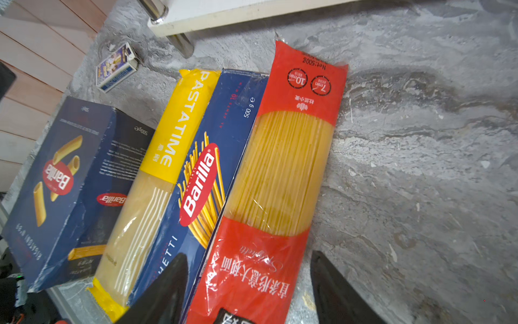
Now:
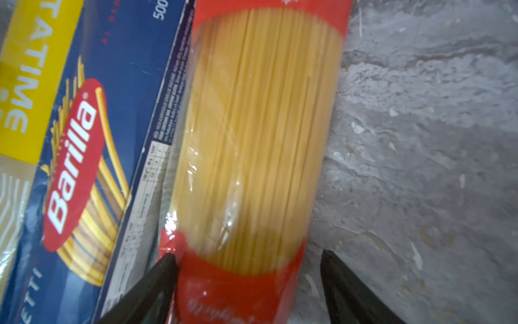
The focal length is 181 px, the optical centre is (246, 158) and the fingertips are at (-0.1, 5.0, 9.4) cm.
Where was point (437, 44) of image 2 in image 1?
[396, 128]
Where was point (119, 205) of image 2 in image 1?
[220, 204]
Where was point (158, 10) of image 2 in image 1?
[246, 113]
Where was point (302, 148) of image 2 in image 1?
[305, 177]
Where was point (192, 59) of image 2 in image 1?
[253, 130]
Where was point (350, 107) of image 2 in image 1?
[347, 161]
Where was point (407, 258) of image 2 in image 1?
[387, 254]
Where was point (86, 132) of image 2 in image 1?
[208, 167]
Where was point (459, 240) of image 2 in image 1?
[419, 243]
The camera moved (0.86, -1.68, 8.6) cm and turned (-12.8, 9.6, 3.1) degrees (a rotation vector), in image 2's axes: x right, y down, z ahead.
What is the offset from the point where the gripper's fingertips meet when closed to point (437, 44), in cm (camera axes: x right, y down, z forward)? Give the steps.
Match in image 1: (396, 128)
Lens distortion: small
Corrected for the turn = (396, 128) rotated by (12.8, -9.6, -3.1) degrees = (356, 83)
Disparity in x = 356 - 437 = -81 px
Pixels from centre = 356 - 246 = 110 px
Depth = (focal length × move right - pixels from centre × move ahead) / disparity = (181 × 0.86 - 110 × 8.6) / (-81) = (155.66 - 946) / (-81) = -790.34 / (-81) = 9.8 cm
Right of the camera ≈ 10.4 cm
Down from the camera ≈ -5.8 cm
Offset = (right, down, depth) - fingertips = (10.4, -5.8, 9.8) - (-0.1, 5.0, 9.4) = (10.5, -10.8, 0.4) cm
Between the fingers? no
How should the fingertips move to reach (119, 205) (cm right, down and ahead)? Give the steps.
Match in image 1: (220, 204)
Lens distortion: small
Corrected for the turn = (220, 204) rotated by (12.8, -9.6, -3.1) degrees = (191, 166)
Disparity in x = 191 - 119 = 72 px
Pixels from centre = 191 - 246 = -55 px
Depth = (focal length × move right - pixels from centre × move ahead) / disparity = (181 × 0.86 - (-55) × 8.6) / 72 = (155.66 - (-473)) / 72 = 628.66 / 72 = 8.7 cm
Right of the camera ≈ -6.1 cm
Down from the camera ≈ 2.1 cm
Offset = (right, down, depth) - fingertips = (-6.1, 2.1, 8.7) - (-0.1, 5.0, 9.4) = (-6.0, -2.9, -0.7) cm
Between the fingers? no
